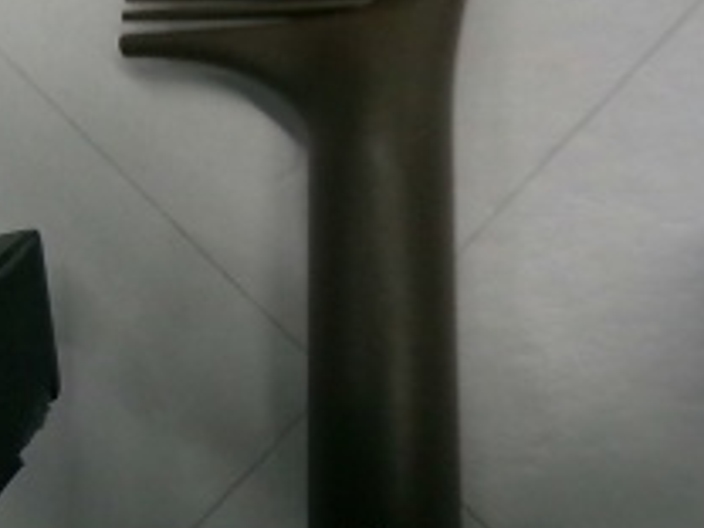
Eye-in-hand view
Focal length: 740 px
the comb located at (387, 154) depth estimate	9.3 cm
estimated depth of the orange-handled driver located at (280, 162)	Not in frame
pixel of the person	Person not found
